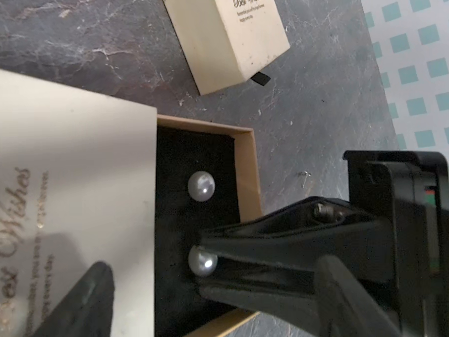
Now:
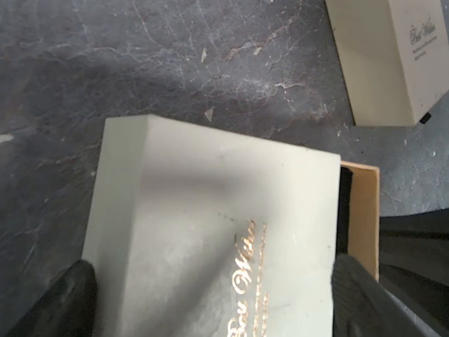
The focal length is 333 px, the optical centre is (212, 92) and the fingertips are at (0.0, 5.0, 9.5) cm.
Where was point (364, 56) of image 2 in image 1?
[193, 21]
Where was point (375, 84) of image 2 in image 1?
[206, 46]
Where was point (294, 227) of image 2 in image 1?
[93, 180]
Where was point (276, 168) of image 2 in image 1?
[63, 113]
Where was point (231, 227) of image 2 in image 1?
out of view
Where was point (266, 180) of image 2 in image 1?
[47, 126]
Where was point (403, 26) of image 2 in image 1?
out of view
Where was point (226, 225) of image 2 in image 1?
out of view
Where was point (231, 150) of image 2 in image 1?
out of view
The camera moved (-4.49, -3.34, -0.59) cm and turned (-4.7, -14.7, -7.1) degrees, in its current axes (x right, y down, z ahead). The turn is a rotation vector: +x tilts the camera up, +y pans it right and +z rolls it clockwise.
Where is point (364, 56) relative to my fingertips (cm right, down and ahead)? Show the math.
Same point in image 1: (193, 21)
Lens distortion: small
Without the rotation = (193, 21) rotated by (4.7, 14.7, 7.1) degrees = (291, -7)
Shift in x = 291 - 364 = -73 px
Pixels from centre = 291 - 212 = 79 px
Depth = (focal length × move right - pixels from centre × move ahead) / shift = (333 × (-4.49) - 79 × (-0.59)) / (-73) = (-1495.17 - (-46.61)) / (-73) = -1448.56 / (-73) = 19.8 cm
Right of the camera ≈ 9.1 cm
Down from the camera ≈ -2.0 cm
From the fingertips = (right, down, depth) - fingertips = (9.1, -2.0, 19.8) - (0.0, 5.0, 9.5) = (9.1, -7.0, 10.3) cm
Between the fingers? no
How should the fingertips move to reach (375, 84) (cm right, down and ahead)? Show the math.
Same point in image 1: (206, 46)
Lens distortion: small
Without the rotation = (206, 46) rotated by (4.7, 14.7, 7.1) degrees = (301, 21)
Shift in x = 301 - 375 = -74 px
Pixels from centre = 301 - 212 = 89 px
Depth = (focal length × move right - pixels from centre × move ahead) / shift = (333 × (-4.49) - 89 × (-0.59)) / (-74) = (-1495.17 - (-52.51)) / (-74) = -1442.66 / (-74) = 19.5 cm
Right of the camera = (x - centre x) × depth / focal length = (375 - 212) × 19.5 / 333 = 9.5 cm
Down from the camera = (y - centre y) × depth / focal length = (84 - 92) × 19.5 / 333 = -0.5 cm
From the fingertips = (right, down, depth) - fingertips = (9.5, -0.5, 19.5) - (0.0, 5.0, 9.5) = (9.5, -5.5, 10.0) cm
Between the fingers? no
